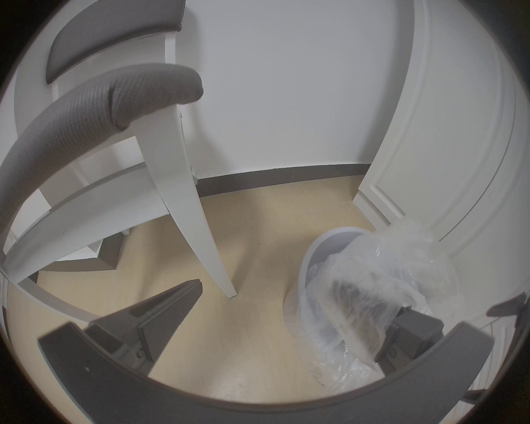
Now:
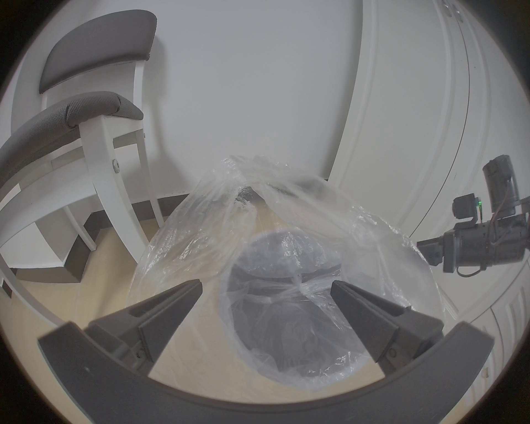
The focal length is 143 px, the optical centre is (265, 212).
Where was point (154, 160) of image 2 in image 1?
[191, 141]
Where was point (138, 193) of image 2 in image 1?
hidden
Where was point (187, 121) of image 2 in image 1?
[227, 99]
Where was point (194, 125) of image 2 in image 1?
[235, 104]
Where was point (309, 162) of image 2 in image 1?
[349, 147]
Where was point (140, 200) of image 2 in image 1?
hidden
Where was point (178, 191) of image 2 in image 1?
[215, 173]
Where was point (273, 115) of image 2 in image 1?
[319, 96]
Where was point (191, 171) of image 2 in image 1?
[230, 152]
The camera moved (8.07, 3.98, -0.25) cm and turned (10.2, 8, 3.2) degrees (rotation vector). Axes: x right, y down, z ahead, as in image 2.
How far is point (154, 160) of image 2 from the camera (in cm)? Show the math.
Same point in image 1: (191, 141)
Lens distortion: too large to triangulate
Depth by eye ≈ 42.8 cm
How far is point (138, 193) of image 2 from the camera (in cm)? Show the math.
Same point in image 1: hidden, so can't triangulate
Depth by eye ≈ 45.1 cm
